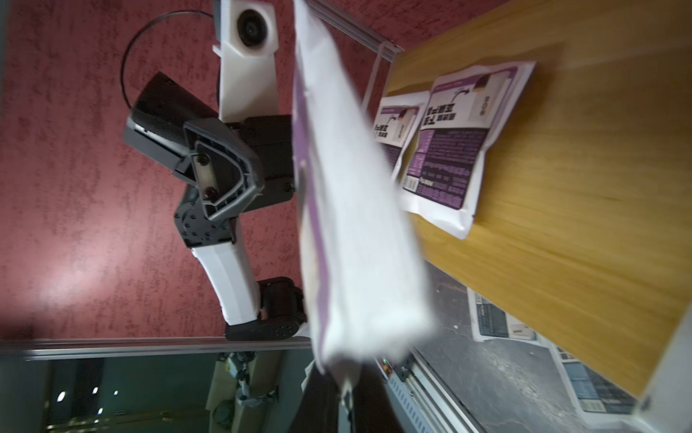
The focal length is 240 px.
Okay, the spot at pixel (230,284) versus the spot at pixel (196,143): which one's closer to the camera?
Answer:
The spot at pixel (196,143)
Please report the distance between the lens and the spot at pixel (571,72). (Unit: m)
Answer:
0.140 meters
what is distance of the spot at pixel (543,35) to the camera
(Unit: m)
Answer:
0.157 meters
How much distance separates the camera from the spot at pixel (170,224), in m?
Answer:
0.687 meters
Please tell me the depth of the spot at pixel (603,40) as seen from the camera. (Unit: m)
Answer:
0.129 meters
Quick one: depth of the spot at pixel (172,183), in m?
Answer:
0.662 meters
